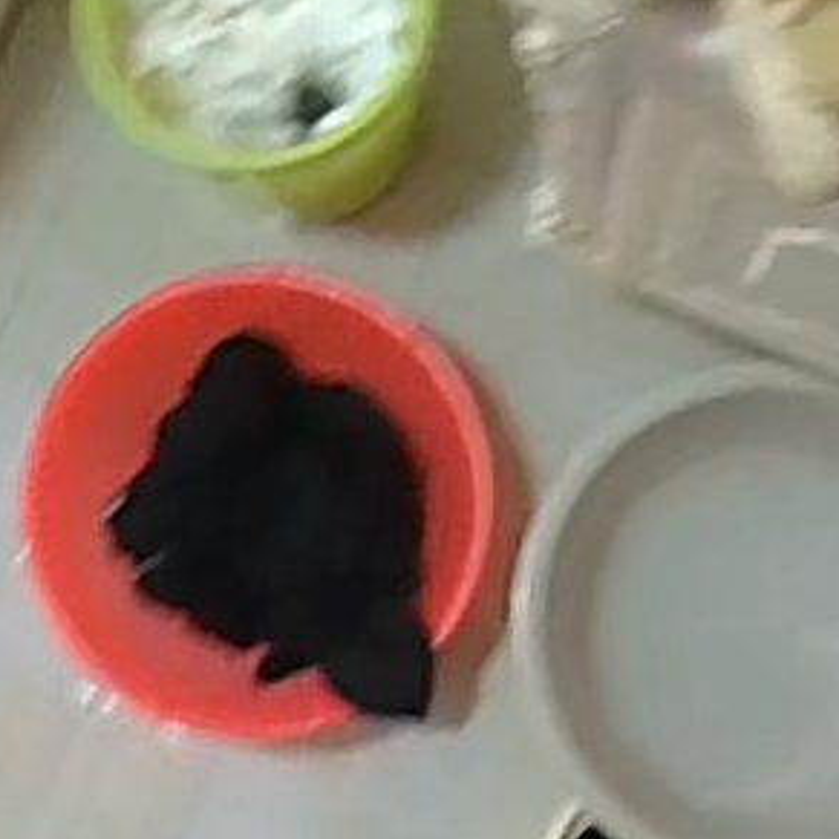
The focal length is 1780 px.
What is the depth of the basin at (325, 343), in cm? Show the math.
Edge pixels: (19, 508), (512, 508)
Physical span ≈ 37.7 cm
Apparent span = 512 − 19 = 493 px
Depth = focal length × physical span / apparent span = 1780 × 37.7 / 493 = 136.1 cm
